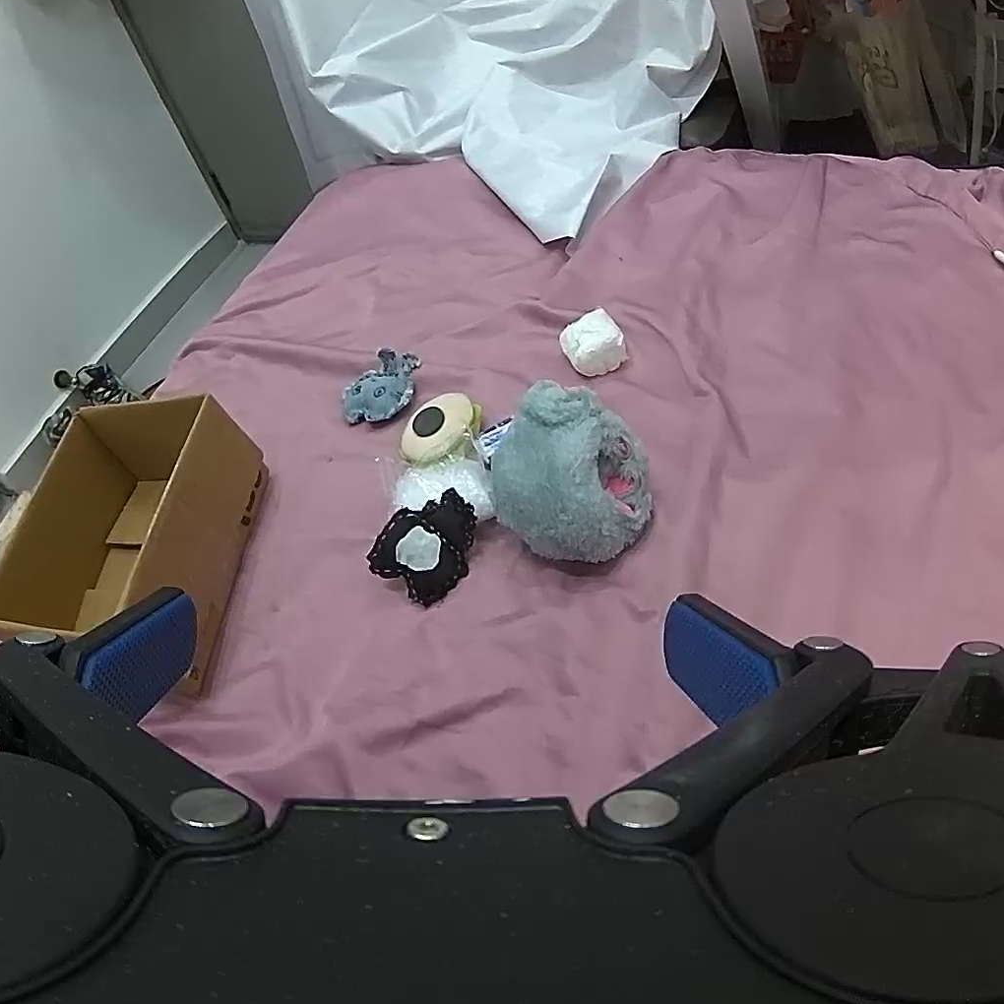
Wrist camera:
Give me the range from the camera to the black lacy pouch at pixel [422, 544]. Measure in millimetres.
Approximately 433 millimetres.
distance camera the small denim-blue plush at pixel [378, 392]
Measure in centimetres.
Approximately 57.2 centimetres.
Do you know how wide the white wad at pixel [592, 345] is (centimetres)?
Approximately 4.4 centimetres.
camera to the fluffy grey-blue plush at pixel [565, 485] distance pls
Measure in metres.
Approximately 0.376 metres.
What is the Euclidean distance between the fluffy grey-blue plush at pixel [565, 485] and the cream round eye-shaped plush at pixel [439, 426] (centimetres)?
Approximately 14.5 centimetres.
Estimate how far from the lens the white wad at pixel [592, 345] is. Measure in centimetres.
Approximately 51.0 centimetres.
